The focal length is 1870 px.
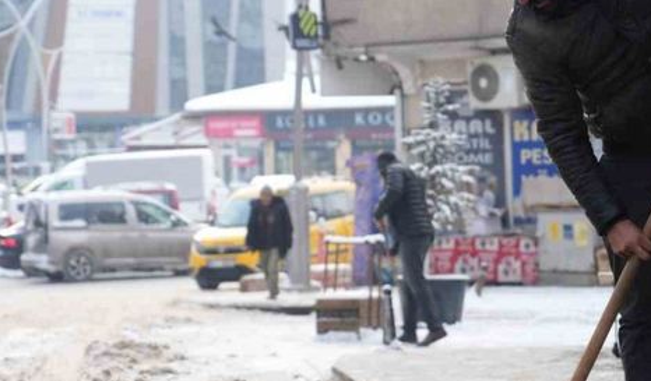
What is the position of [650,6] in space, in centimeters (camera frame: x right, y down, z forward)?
(104, -59, 599)

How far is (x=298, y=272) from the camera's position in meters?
29.1

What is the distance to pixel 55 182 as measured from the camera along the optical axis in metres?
57.0

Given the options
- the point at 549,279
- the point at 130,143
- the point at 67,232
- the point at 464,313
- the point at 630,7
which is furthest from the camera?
the point at 130,143

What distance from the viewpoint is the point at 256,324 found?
22927 mm

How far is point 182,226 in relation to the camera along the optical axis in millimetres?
37374

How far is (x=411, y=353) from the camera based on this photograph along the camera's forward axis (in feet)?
48.3

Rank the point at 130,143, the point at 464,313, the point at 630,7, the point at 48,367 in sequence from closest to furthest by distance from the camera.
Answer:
the point at 630,7 < the point at 48,367 < the point at 464,313 < the point at 130,143

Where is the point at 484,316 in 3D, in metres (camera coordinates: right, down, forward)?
(1.85, 1.46, 21.74)

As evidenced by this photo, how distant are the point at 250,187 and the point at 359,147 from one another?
33.1 metres

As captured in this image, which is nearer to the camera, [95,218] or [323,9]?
[323,9]

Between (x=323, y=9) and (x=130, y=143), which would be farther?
(x=130, y=143)

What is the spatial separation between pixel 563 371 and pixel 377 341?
6655mm

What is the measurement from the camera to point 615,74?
6.01 meters

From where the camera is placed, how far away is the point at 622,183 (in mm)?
6233

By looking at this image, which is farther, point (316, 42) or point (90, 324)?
point (316, 42)

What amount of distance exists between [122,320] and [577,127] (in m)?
17.4

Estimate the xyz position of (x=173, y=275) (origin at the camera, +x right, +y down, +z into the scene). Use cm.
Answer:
(-313, 176, 3876)

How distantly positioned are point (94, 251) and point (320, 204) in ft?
15.9

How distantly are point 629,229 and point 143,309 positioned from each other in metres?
20.1

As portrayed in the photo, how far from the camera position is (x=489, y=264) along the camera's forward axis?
2829 centimetres

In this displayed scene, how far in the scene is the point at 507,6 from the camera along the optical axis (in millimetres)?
27803

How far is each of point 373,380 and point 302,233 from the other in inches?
643
